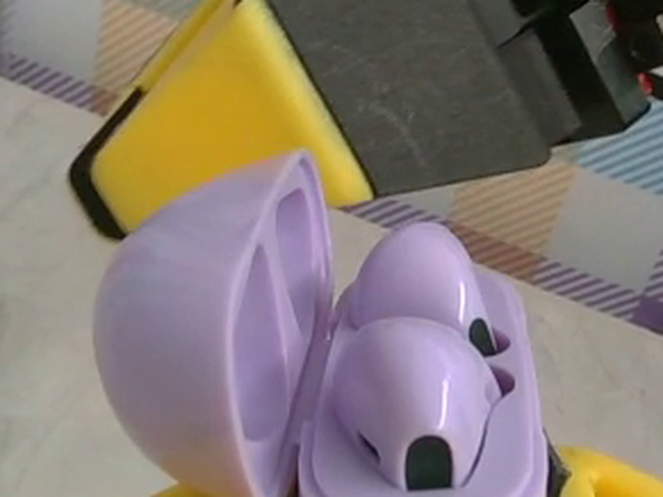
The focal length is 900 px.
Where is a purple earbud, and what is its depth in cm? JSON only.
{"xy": [415, 393], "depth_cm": 7.1}
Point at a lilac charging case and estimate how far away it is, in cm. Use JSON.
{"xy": [254, 386], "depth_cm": 7.3}
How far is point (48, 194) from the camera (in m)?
0.62
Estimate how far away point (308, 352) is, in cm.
8.5
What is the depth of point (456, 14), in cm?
14.1
